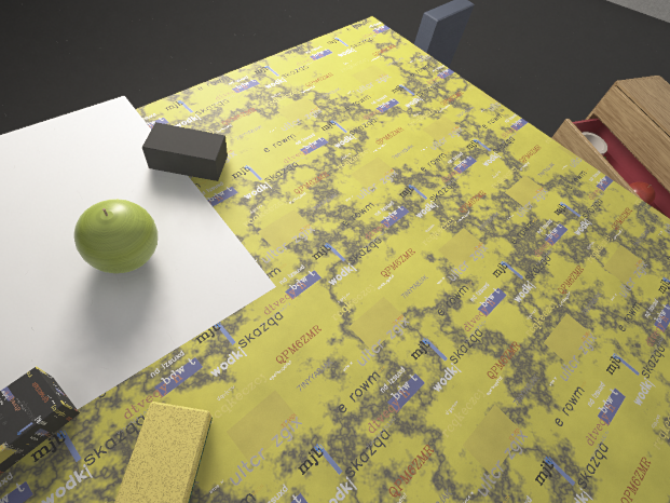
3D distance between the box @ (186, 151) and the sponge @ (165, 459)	35.8 centimeters
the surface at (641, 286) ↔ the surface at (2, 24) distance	250.8 centimeters
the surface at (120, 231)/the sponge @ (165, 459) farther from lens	the surface at (120, 231)
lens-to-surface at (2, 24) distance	183.6 centimeters
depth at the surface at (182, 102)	64.4 centimeters
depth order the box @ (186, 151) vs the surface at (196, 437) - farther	the box @ (186, 151)
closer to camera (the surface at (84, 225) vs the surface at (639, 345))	the surface at (84, 225)
